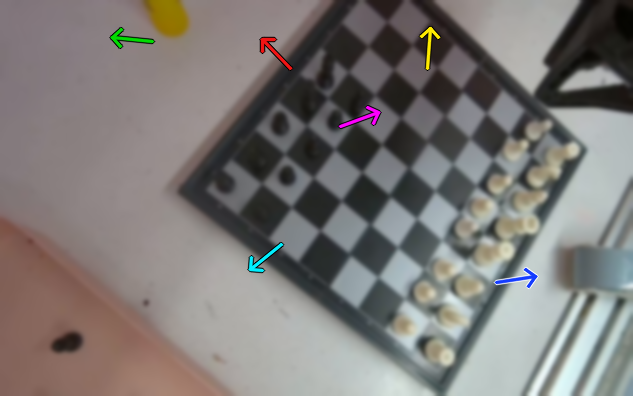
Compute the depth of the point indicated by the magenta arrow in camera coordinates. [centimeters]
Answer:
Around 31.2 cm.
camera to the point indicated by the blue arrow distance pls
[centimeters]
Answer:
It's about 32.1 cm away.
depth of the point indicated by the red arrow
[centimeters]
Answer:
33.7 cm.
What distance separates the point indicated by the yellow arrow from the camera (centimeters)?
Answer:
Its depth is about 32.8 cm.
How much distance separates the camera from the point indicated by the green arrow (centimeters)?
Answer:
Maybe 32.9 cm.
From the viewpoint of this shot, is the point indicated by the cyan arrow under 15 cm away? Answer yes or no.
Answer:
no
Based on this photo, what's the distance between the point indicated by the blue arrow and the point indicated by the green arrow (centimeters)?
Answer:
Looks like 39.6 cm.
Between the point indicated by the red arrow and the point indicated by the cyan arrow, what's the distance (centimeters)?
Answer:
That's roughly 17.6 cm.
